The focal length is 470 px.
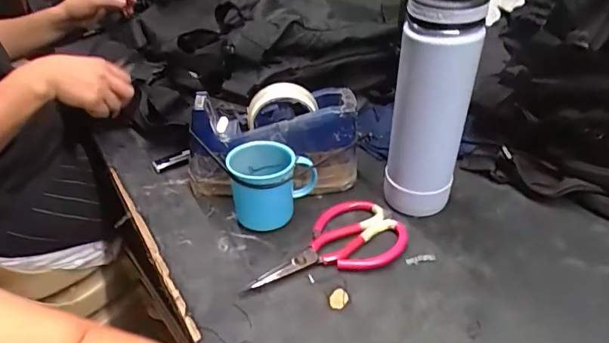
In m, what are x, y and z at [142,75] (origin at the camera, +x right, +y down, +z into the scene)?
(-0.276, -0.162, 0.777)

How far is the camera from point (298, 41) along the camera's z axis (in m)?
0.645

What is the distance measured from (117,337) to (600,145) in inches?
20.94

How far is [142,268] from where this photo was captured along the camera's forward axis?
89.2cm

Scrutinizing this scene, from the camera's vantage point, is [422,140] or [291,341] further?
[422,140]

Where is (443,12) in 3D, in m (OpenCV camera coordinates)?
(0.119, -0.136, 0.415)

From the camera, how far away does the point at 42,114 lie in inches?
29.12

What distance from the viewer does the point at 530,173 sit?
60.0 centimetres

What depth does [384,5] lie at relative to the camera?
763 mm

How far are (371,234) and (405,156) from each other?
9.5cm

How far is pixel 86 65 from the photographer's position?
1.982 ft

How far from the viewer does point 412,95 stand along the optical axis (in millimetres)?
484

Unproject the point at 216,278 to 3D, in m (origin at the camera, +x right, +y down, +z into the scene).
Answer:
(-0.093, 0.113, 0.485)

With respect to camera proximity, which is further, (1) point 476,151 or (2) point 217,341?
(1) point 476,151

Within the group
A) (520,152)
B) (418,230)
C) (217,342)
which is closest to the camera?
(217,342)

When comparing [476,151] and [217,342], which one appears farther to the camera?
[476,151]

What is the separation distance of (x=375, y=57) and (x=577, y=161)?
0.298 meters

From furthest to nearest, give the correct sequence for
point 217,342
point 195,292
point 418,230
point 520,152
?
point 520,152 → point 418,230 → point 195,292 → point 217,342

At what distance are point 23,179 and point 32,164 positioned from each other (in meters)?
0.028

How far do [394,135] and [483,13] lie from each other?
0.506 feet

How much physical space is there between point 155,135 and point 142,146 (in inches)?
1.17

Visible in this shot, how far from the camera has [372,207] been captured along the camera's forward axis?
553 millimetres

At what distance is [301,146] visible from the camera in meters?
0.546
